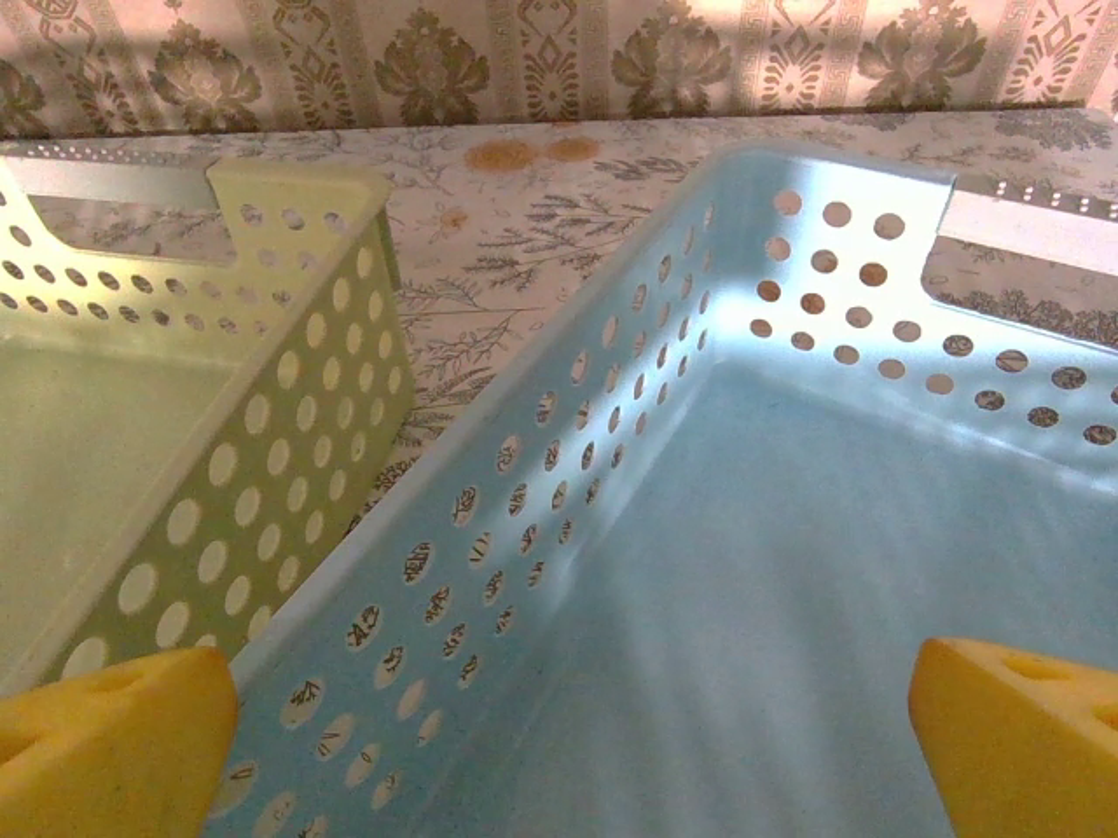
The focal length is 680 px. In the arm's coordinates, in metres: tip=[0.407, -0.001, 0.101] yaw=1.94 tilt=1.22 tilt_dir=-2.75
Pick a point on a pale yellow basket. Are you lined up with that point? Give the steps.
Pale yellow basket: at (152, 418)
Going straight down, the gripper lands at: (590, 833)
Offset right in the picture ≈ -0.155 m
Offset up in the picture ≈ 0.135 m
Picture right, in the arm's axes = (cos(yaw), sin(yaw)) = (cos(1.94), sin(1.94)) = (-0.361, 0.933)
Picture up, in the arm's axes = (-sin(yaw), cos(yaw)) = (-0.933, -0.361)
Move = offset right × picture right + offset up × picture up = -0.155 × (-0.361, 0.933) + 0.135 × (-0.933, -0.361) = (-0.070, -0.193) m
Goal = tip + move = (0.407, -0.001) + (-0.070, -0.193) = (0.337, -0.194) m
Distance to move = √((-0.070)² + (-0.193)²) = 0.205 m
Lined up (within 0.02 m)? 0.205 ≥ 0.02, so no
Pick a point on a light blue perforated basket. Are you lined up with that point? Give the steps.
Light blue perforated basket: at (638, 610)
Going straight down, the gripper lands at: (590, 833)
Offset right in the picture ≈ 0.015 m
Offset up in the picture ≈ 0.054 m
Picture right, in the arm's axes = (cos(yaw), sin(yaw)) = (cos(1.94), sin(1.94)) = (-0.361, 0.933)
Picture up, in the arm's axes = (-sin(yaw), cos(yaw)) = (-0.933, -0.361)
Move = offset right × picture right + offset up × picture up = 0.015 × (-0.361, 0.933) + 0.054 × (-0.933, -0.361) = (-0.056, -0.005) m
Goal = tip + move = (0.407, -0.001) + (-0.056, -0.005) = (0.351, -0.006) m
Distance to move = √((-0.056)² + (-0.005)²) = 0.056 m
Lined up (within 0.02 m)? 0.056 ≥ 0.02, so no
